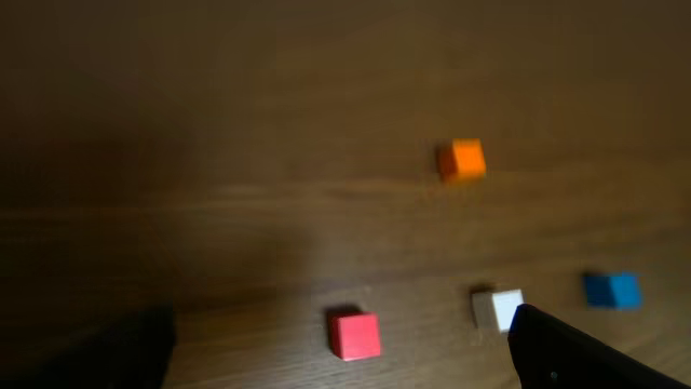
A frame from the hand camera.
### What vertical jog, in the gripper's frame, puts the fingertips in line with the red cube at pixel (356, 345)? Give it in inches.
For the arm to point straight at the red cube at pixel (356, 345), its up/down shift in the gripper frame is 5 inches down.

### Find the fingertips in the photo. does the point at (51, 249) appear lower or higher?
In the photo, the point at (51, 249) appears higher than the fingertips.

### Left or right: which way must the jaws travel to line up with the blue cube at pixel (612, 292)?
Right, judging by the image.

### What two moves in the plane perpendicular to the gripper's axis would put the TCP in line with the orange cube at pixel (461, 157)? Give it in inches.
Move 4 inches right and 1 inch down.

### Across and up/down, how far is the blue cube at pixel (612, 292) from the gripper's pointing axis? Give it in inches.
Move the gripper 9 inches right and 5 inches down.

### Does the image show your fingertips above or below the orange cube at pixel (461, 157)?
In the image, the fingertips are below the orange cube at pixel (461, 157).

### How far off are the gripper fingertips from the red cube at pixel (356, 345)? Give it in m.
About 0.15 metres.

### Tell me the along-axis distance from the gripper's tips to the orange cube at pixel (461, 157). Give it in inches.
8 inches more.

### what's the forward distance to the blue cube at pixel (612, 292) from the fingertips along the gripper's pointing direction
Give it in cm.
16 centimetres forward.

